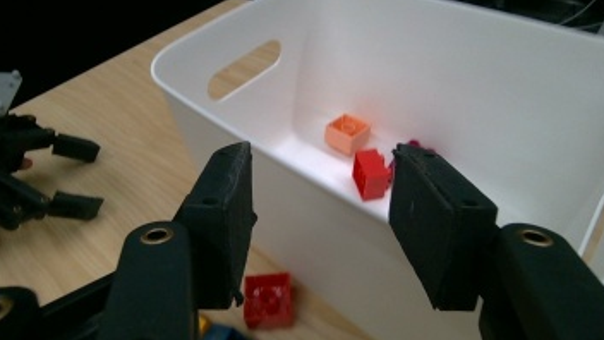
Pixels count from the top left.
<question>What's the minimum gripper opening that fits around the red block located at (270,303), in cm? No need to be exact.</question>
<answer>3</answer>
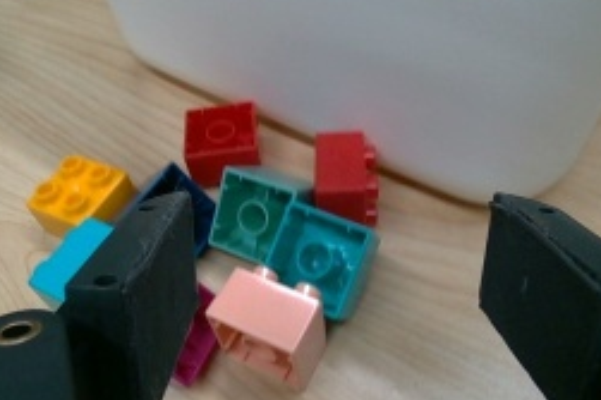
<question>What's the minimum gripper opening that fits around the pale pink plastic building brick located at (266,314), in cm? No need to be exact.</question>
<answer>4</answer>
